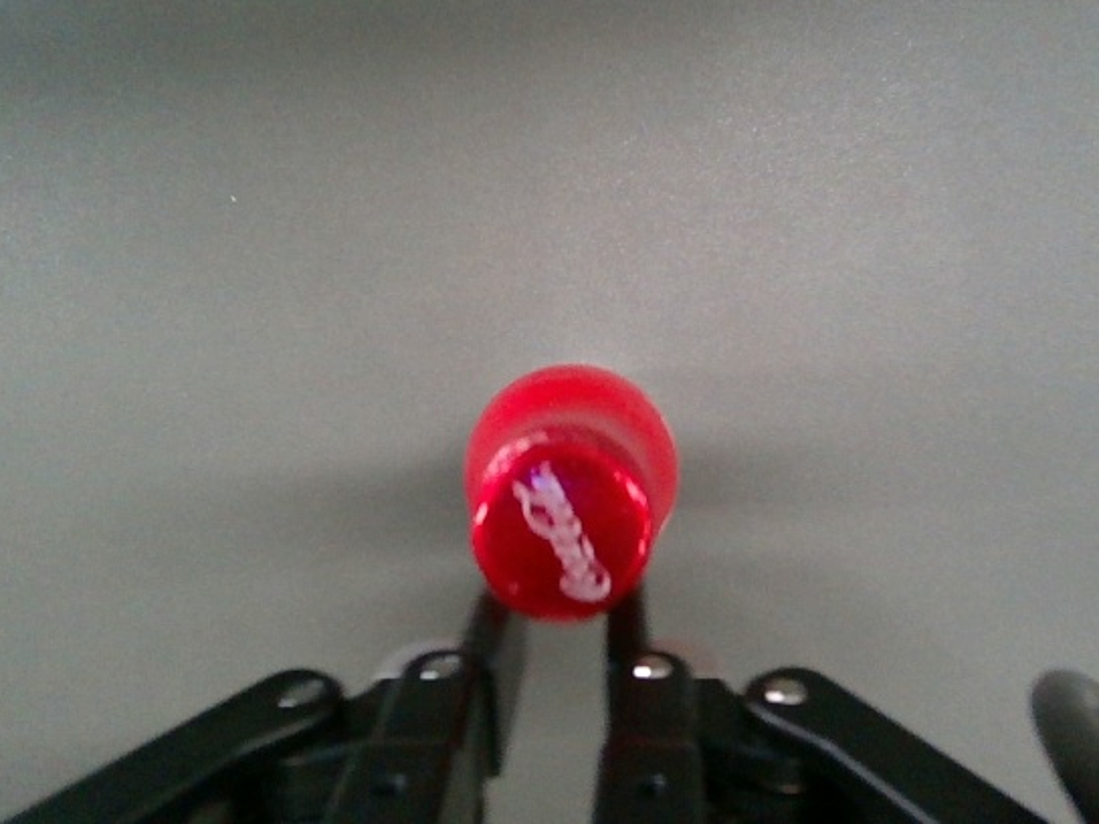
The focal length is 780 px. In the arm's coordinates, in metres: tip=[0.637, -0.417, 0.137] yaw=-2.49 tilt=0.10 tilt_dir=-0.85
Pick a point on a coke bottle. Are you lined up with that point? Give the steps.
Coke bottle: at (564, 493)
Going straight down, the gripper lands at: (556, 607)
Error right in the image ≈ 0.002 m
Error up in the image ≈ 0.025 m
Image right, in the arm's axes = (cos(yaw), sin(yaw)) = (cos(-2.49), sin(-2.49)) = (-0.795, -0.606)
Image up, in the arm's axes = (-sin(yaw), cos(yaw)) = (0.606, -0.795)
Move = error right × image right + error up × image up = 0.002 × (-0.795, -0.606) + 0.025 × (0.606, -0.795) = (0.014, -0.021) m
Goal = tip + move = (0.637, -0.417) + (0.014, -0.021) = (0.651, -0.438) m
Distance to move = √(0.014² + (-0.021)²) = 0.025 m
Lined up (within 0.02 m)? 0.025 ≥ 0.02, so no
